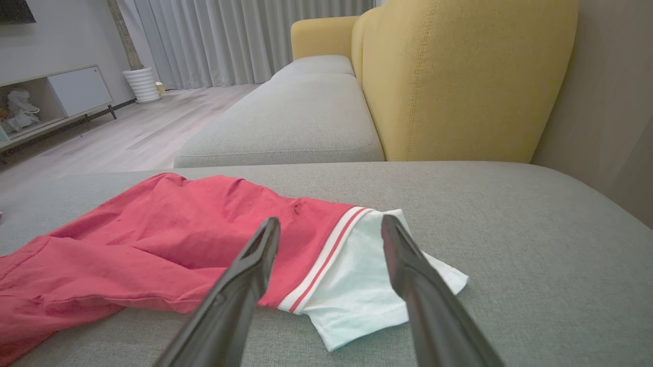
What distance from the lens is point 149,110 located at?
263.4cm

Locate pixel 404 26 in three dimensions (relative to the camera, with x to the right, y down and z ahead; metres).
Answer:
(0.158, -0.362, 0.501)

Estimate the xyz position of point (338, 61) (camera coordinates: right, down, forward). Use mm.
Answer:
(98, -1183, 2061)

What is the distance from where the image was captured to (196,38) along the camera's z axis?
3.31m

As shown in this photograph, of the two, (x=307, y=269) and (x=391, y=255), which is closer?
(x=391, y=255)

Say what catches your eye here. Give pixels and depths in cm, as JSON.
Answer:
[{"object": "yellow backrest", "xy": [458, 77], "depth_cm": 45.7}]

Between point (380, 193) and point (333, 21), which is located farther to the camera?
point (333, 21)

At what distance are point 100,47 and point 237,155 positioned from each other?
131.59 inches

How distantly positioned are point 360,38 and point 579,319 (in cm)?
169.6

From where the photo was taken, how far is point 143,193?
1.151 feet

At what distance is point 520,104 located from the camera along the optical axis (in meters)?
0.47

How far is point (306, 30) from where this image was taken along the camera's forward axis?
8.133 feet

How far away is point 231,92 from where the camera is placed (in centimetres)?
315.0

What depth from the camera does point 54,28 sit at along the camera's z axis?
210.8 centimetres

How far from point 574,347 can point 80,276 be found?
1.384 ft

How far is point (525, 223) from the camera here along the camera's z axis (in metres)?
0.29

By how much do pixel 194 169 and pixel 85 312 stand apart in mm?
320

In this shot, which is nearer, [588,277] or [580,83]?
[588,277]
